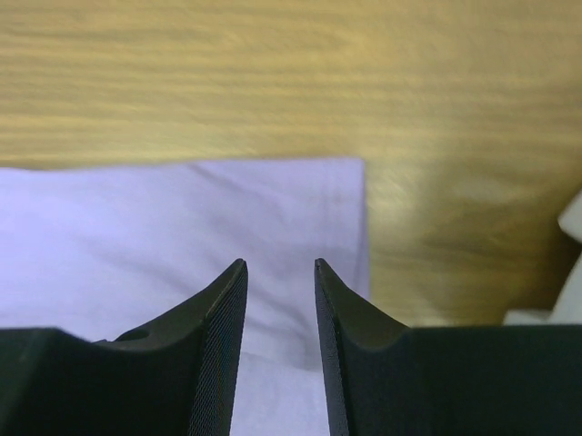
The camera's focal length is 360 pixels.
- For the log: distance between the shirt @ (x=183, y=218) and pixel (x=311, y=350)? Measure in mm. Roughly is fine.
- Looks like 108 mm.
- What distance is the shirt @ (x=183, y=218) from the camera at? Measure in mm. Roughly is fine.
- It's 210 mm away.
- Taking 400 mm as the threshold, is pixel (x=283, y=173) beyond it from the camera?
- Nope.
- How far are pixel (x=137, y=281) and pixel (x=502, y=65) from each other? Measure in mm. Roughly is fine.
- Best guess: 241 mm.
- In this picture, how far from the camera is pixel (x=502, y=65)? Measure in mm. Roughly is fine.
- Roughly 190 mm from the viewpoint.
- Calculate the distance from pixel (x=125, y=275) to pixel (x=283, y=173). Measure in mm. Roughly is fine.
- They're about 114 mm apart.
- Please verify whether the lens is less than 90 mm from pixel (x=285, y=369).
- Nope.
